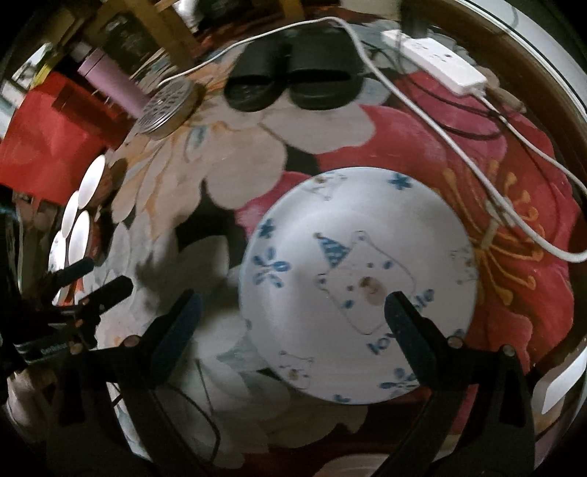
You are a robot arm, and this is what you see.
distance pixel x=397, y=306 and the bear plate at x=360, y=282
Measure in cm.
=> approximately 8.5cm
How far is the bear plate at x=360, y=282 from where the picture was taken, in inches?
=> approximately 7.0in
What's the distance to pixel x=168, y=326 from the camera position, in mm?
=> approximately 76mm
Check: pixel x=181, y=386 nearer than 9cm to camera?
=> no
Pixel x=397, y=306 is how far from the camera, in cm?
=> approximately 9.4cm
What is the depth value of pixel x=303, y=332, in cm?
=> approximately 17.6cm
